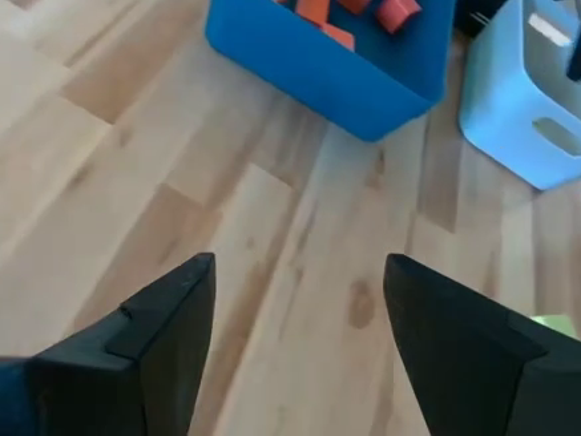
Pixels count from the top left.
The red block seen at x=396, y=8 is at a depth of 432 mm.
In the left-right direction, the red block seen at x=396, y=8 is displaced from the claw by 118 mm to the right.
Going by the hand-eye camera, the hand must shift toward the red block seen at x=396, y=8 up.
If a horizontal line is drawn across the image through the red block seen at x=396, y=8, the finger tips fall below it.
